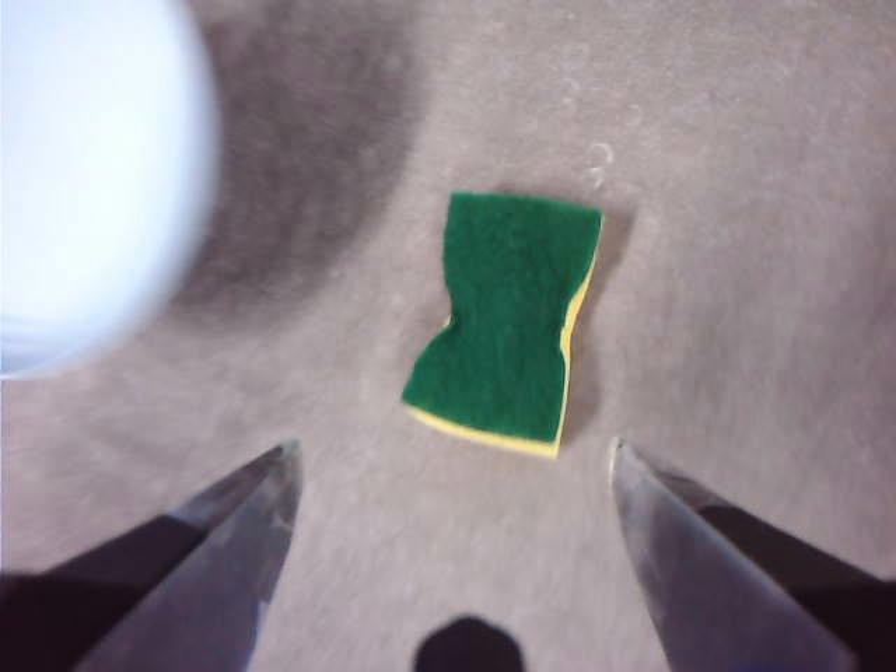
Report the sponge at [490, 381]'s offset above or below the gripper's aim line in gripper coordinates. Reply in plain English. The up/down offset of the sponge at [490, 381] from the tool axis, in the end effector's frame, is 35 millimetres down.
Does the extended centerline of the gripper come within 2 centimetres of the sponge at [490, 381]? No.
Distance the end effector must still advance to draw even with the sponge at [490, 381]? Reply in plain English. Measured along the approach axis, the fingertips are short of the sponge at [490, 381] by 111 millimetres.
